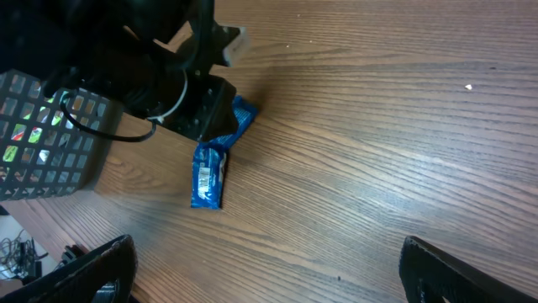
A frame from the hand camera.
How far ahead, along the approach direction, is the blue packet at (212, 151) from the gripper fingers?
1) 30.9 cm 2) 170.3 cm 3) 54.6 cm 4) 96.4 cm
1) 30.9 cm
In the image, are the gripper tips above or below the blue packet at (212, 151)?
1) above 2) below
2) below
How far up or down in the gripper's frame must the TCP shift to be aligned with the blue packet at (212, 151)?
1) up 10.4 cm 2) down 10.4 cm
2) down 10.4 cm
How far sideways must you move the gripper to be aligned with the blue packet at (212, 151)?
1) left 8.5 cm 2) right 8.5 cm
1) left 8.5 cm
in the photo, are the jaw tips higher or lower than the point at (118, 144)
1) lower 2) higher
1) lower
